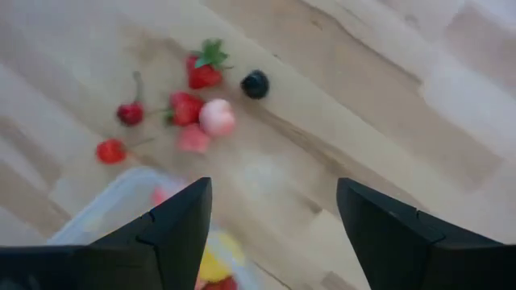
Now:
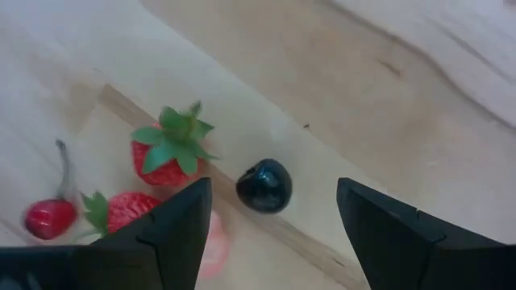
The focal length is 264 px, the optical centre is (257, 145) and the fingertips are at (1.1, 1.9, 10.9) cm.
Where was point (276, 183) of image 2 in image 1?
[261, 82]
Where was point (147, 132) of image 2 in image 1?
[195, 53]
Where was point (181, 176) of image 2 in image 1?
[212, 74]
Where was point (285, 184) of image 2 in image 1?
[265, 80]
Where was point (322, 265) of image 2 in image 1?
[287, 134]
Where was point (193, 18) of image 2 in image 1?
out of view
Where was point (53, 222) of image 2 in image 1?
[133, 115]
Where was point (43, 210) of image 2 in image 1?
[126, 109]
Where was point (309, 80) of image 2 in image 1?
[276, 30]
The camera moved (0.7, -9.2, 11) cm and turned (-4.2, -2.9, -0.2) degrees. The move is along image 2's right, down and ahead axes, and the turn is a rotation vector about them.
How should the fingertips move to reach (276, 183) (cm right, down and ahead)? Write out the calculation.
Same point in image 1: (261, 82)
Lens distortion: small
Corrected for the turn = (261, 82) rotated by (4.2, 2.9, 0.2) degrees = (275, 61)
Disparity in y = 61 - 183 = -122 px
Pixels from centre = 61 - 145 = -84 px
Depth = (focal length · move down - pixels from centre · move ahead) / disparity = (264 · (-9.2) - (-84) · 11) / (-122) = (-2428.8 - (-924)) / (-122) = -1504.8 / (-122) = 12.3 cm
Right of the camera = (x - centre x) · depth / focal length = (276 - 257) · 12.3 / 264 = 0.9 cm
Down from the camera = (y - centre y) · depth / focal length = (183 - 145) · 12.3 / 264 = 1.8 cm
From the fingertips = (right, down, depth) - fingertips = (0.9, 1.8, 12.3) - (1.1, 1.9, 10.9) = (-0.2, -0.1, 1.4) cm
Between the fingers? maybe
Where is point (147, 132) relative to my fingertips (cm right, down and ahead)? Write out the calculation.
Same point in image 1: (195, 53)
Lens distortion: small
Corrected for the turn = (195, 53) rotated by (4.2, 2.9, 0.2) degrees = (208, 32)
Disparity in y = 32 - 132 = -100 px
Pixels from centre = 32 - 145 = -113 px
Depth = (focal length · move down - pixels from centre · move ahead) / disparity = (264 · (-9.2) - (-113) · 11) / (-100) = (-2428.8 - (-1243)) / (-100) = -1185.8 / (-100) = 11.9 cm
Right of the camera = (x - centre x) · depth / focal length = (147 - 257) · 11.9 / 264 = -5.0 cm
Down from the camera = (y - centre y) · depth / focal length = (132 - 145) · 11.9 / 264 = -0.6 cm
From the fingertips = (right, down, depth) - fingertips = (-5.0, -0.6, 11.9) - (1.1, 1.9, 10.9) = (-6.1, -2.5, 1.0) cm
Between the fingers? no
